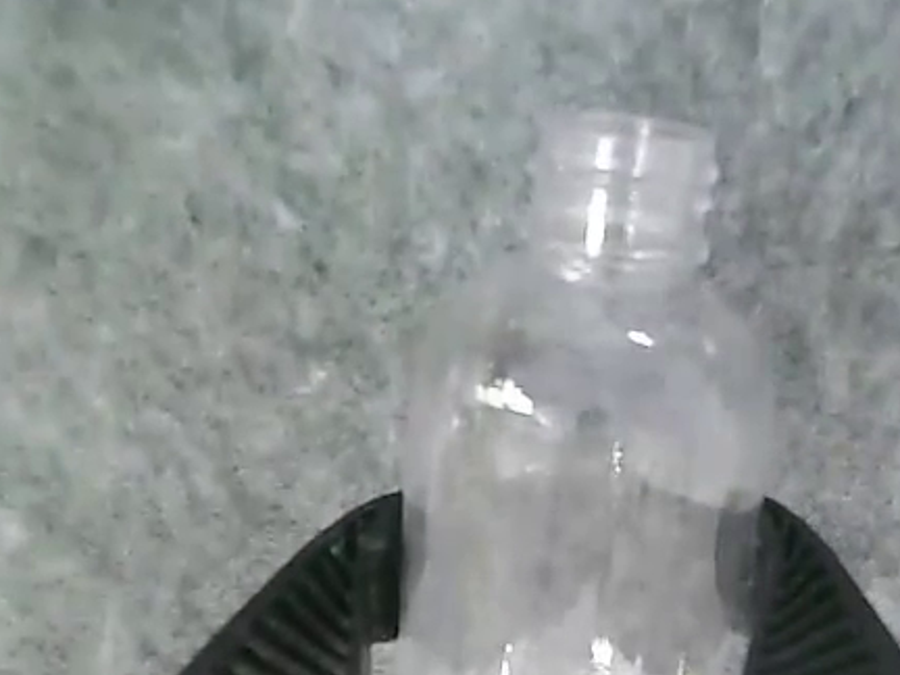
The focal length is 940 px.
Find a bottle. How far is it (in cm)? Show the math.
Position in the image: (590, 413)
Opposite edges: (404, 491), (758, 503)
Apparent span = √((758 - 404)² + (503 - 491)²) = 354 px
Real span ≈ 4.8 cm
Distance from the camera = focal length × real span / apparent span = 940 × 4.8 / 354 = 12.7 cm
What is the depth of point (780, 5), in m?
0.109
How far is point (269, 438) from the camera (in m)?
0.134
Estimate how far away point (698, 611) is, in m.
0.131
